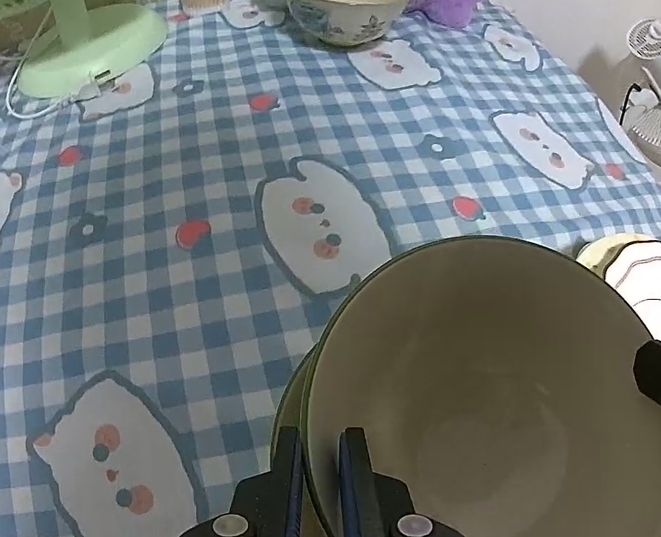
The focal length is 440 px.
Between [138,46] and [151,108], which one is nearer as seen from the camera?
[151,108]

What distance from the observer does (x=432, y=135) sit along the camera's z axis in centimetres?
34.1

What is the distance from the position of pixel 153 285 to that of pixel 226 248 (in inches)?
1.97

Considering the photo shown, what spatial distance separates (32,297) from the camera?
237mm

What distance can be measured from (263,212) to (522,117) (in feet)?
0.872

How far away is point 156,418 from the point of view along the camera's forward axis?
0.680 feet

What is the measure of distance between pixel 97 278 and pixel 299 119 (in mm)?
193

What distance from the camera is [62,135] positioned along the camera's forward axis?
317 mm

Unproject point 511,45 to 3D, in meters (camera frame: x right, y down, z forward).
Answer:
(0.210, -0.268, 0.443)

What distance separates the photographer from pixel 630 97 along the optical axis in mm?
585

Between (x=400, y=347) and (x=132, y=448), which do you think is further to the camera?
(x=132, y=448)

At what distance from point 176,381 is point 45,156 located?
9.22 inches

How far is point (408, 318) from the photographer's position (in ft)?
0.459

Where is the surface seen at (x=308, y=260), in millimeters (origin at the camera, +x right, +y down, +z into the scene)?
(-13, -5, 266)

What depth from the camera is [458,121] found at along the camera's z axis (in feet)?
1.168

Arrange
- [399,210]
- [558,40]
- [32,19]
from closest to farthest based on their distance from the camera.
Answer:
[399,210], [32,19], [558,40]

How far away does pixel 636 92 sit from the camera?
57.4 centimetres

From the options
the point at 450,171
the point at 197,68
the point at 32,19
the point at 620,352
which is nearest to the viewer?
the point at 620,352

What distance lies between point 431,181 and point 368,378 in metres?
0.212

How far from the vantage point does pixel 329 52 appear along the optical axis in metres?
0.402

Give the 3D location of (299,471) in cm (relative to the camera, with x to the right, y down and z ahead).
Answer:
(-0.7, 4.7, 9.5)

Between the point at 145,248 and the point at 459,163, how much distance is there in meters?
0.235

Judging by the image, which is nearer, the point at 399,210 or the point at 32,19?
the point at 399,210
